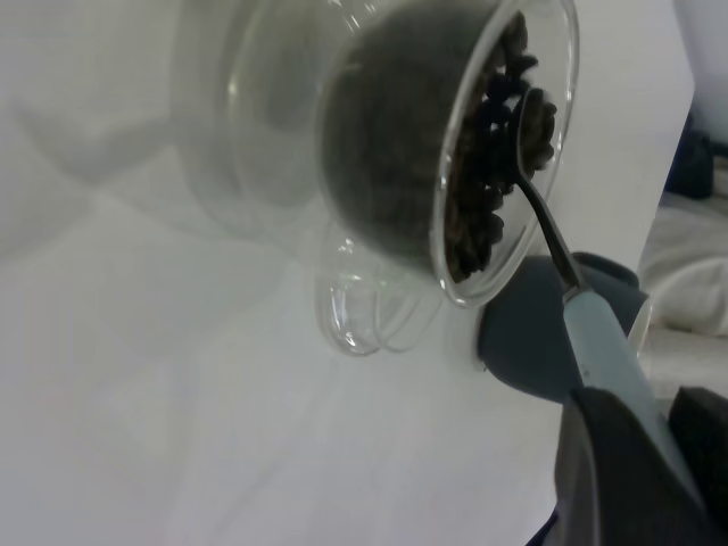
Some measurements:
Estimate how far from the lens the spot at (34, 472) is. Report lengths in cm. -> Maybe 20.0 cm.
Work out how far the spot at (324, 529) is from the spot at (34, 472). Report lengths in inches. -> Best guess: 7.9 in.
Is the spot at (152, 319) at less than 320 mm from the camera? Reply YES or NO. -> YES.
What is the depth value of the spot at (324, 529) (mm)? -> The camera is 371 mm from the spot at (324, 529).
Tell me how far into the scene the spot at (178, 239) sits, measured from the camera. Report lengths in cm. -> It's roughly 21.6 cm from the lens.
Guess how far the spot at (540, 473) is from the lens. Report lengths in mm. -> 842 mm, roughly.
